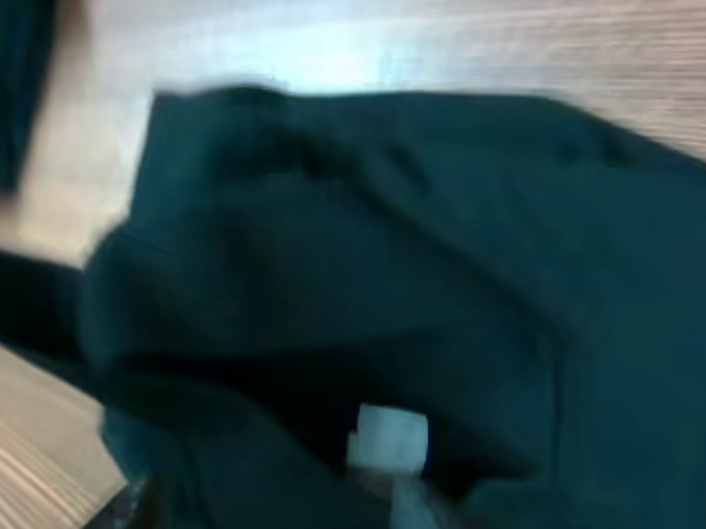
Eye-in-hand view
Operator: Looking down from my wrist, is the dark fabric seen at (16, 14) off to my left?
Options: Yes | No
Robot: Yes
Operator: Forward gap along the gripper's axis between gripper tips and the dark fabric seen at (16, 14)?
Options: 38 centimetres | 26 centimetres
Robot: 38 centimetres
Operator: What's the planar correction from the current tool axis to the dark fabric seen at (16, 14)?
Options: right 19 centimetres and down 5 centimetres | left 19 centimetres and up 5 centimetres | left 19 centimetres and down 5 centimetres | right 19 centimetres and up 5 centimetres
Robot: left 19 centimetres and up 5 centimetres
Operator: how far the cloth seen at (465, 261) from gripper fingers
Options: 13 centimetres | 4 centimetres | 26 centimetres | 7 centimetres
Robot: 13 centimetres
